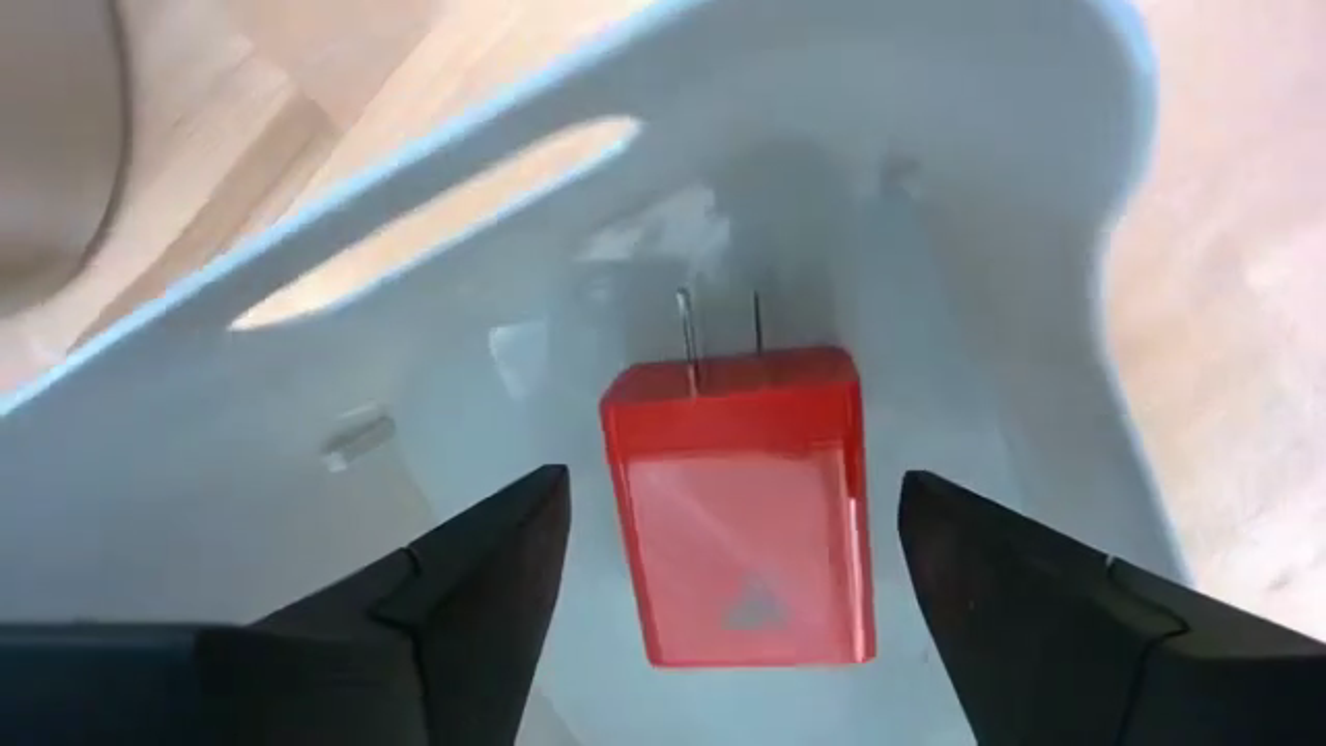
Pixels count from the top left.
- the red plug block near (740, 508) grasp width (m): 0.043
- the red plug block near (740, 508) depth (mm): 116
